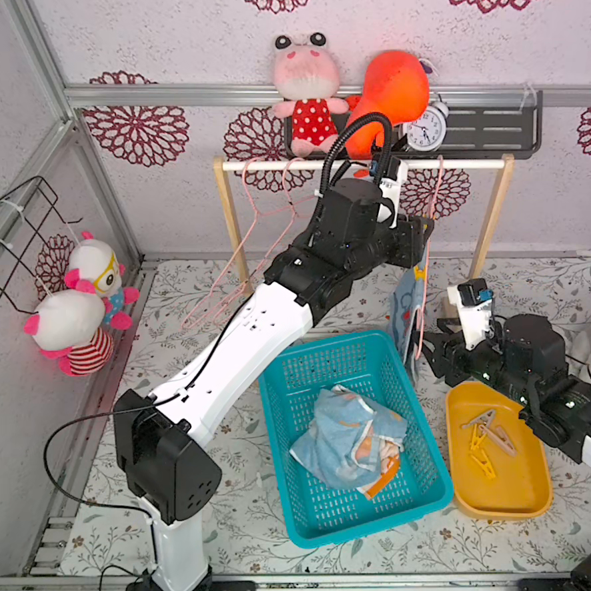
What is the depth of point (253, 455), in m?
0.92
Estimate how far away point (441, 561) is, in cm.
80.3
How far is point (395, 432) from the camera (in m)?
0.85
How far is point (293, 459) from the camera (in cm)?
87.5
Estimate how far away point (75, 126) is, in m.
0.97
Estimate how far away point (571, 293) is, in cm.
116.6
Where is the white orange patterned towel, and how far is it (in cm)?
(390, 452), 89.1 cm
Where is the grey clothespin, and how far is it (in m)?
(485, 417), 0.948 m
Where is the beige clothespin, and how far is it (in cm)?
(497, 434), 92.0 cm
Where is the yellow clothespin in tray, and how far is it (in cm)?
(481, 459), 89.3 cm
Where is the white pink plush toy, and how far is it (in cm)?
(67, 327), 86.8 cm
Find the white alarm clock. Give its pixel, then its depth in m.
(426, 134), 0.919 m
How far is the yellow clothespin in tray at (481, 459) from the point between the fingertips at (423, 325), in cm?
30.6
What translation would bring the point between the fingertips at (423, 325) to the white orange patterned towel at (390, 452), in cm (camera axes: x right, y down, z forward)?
-4.0, 23.4, 12.7
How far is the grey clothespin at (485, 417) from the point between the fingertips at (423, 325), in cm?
29.9
